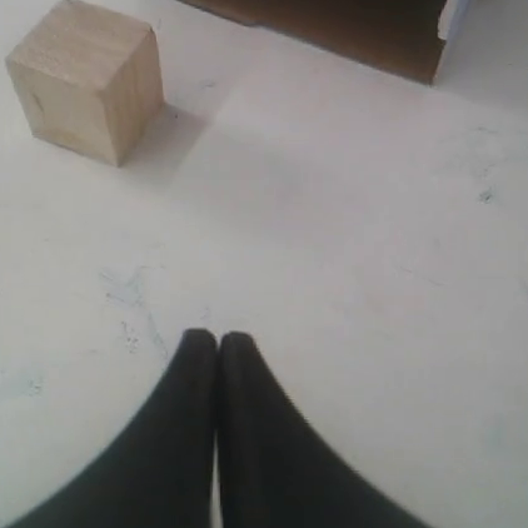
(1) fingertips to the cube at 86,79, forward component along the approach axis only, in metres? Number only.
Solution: 0.253
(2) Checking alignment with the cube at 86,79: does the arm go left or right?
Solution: left
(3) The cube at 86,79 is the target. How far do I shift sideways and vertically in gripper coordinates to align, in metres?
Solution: 0.073 to the left, 0.025 up
